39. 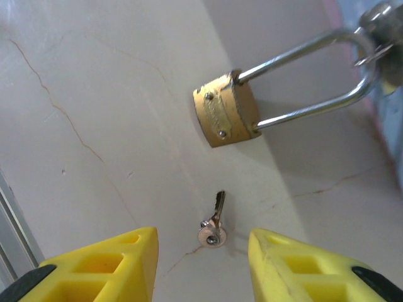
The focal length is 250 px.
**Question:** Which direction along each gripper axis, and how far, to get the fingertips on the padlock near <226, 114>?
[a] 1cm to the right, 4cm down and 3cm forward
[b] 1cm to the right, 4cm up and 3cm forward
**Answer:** b

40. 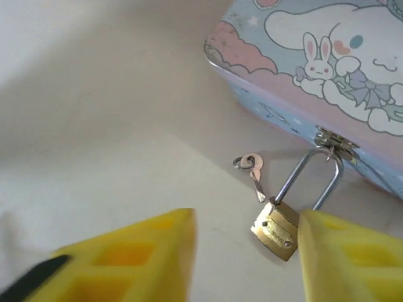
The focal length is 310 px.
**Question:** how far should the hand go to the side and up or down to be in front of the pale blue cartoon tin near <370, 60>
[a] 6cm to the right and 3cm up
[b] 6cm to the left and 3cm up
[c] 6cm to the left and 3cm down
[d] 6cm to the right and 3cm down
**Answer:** a

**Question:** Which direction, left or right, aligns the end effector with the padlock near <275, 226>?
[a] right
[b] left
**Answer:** a

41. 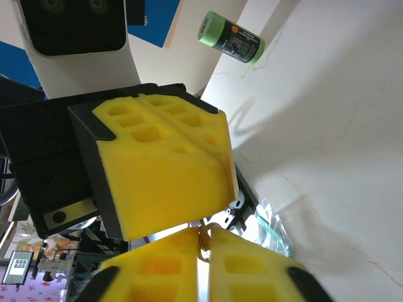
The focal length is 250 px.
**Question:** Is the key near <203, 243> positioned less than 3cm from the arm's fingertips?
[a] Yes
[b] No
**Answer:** a

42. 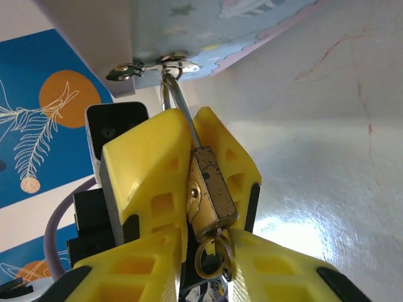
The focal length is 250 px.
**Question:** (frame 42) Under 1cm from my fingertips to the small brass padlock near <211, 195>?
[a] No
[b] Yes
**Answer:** a

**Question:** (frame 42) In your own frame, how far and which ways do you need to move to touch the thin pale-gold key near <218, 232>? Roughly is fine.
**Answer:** 0cm to the right, 1cm up and 1cm back.

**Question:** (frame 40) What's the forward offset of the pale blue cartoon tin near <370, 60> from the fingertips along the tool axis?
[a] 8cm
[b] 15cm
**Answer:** a

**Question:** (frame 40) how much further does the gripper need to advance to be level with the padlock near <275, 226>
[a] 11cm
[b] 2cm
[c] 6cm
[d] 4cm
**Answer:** c

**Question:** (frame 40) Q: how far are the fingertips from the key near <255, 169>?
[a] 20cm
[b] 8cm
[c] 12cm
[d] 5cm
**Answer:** c

